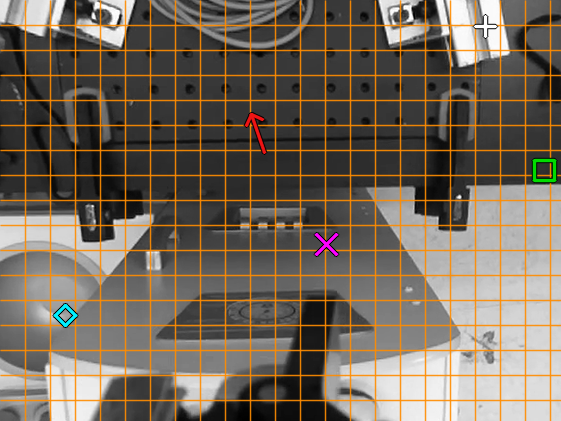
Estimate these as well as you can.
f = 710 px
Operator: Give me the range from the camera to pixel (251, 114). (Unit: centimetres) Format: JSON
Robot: {"estimate_cm": 54.2}
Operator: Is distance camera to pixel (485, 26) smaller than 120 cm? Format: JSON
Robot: {"estimate": true}
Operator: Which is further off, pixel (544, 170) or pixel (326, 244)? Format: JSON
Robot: {"estimate": "pixel (326, 244)"}
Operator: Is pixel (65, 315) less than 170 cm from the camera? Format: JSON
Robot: {"estimate": true}
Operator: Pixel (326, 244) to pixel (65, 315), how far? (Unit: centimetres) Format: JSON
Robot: {"estimate_cm": 37.9}
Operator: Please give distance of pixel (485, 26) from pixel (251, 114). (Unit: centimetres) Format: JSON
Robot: {"estimate_cm": 18.3}
